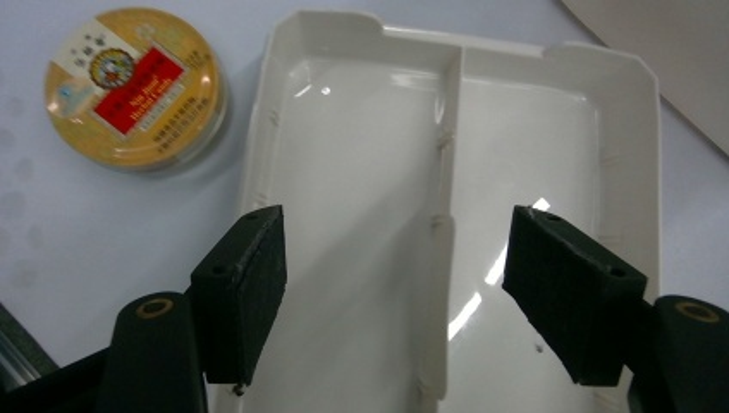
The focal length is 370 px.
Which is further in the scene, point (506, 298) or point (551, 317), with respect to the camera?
point (506, 298)

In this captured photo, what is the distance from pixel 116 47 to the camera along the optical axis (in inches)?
6.16

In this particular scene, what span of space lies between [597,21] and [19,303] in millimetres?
303

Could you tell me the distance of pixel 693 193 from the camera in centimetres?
19.0

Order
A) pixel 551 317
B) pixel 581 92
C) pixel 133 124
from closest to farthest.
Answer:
pixel 551 317, pixel 133 124, pixel 581 92

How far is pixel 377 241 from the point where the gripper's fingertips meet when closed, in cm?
6.5

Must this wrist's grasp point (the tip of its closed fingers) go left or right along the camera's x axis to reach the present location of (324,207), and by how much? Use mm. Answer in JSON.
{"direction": "left", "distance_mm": 29}

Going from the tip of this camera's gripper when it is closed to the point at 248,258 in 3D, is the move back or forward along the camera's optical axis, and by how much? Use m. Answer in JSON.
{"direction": "back", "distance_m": 0.039}

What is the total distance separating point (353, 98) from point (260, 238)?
120 mm

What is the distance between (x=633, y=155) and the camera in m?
0.184

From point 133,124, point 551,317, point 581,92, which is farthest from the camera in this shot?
point 581,92

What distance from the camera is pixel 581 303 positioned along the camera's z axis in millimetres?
73

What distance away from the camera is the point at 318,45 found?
180mm

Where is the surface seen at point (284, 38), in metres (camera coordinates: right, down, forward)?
(-0.036, -0.075, 0.167)

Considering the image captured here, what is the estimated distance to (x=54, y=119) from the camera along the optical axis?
151 mm

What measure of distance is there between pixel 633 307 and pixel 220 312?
76 millimetres

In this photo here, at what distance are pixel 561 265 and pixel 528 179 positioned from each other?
0.116m

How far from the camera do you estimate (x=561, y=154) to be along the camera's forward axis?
0.188m

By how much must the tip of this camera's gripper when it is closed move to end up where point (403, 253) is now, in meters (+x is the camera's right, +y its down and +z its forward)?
(0.009, 0.015, 0.064)

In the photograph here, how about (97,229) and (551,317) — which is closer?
(551,317)

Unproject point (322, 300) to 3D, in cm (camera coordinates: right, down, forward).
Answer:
(-2.0, 4.3, 17.3)

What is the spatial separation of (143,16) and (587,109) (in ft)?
0.705

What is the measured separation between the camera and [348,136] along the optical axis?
18.2 cm

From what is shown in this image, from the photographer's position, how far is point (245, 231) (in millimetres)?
84

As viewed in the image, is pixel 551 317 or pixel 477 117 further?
pixel 477 117

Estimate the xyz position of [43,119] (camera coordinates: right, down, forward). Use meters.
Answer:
(-0.152, -0.041, 0.175)

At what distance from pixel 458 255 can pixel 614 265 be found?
11.0cm
